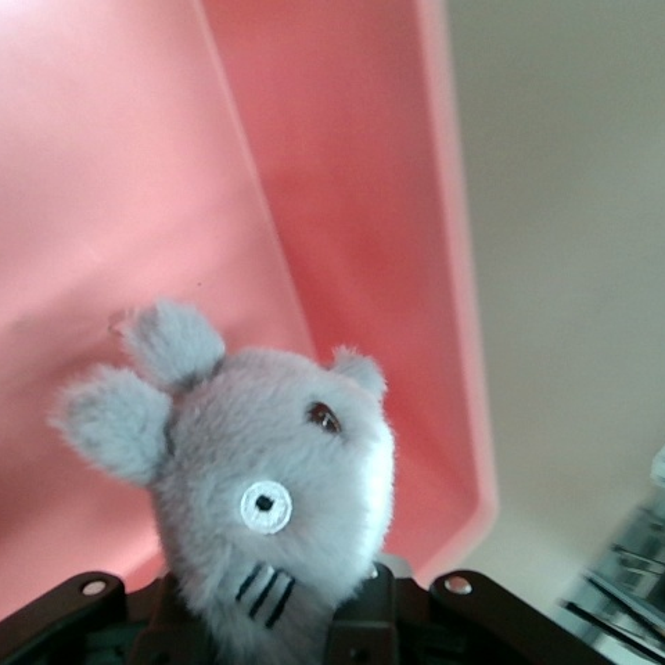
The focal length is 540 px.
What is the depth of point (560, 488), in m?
0.572
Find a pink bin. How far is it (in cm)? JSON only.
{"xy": [247, 160], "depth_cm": 21.9}
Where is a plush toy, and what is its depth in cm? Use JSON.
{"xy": [259, 449], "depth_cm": 10.9}
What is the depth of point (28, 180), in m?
0.176
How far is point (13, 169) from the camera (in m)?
0.172
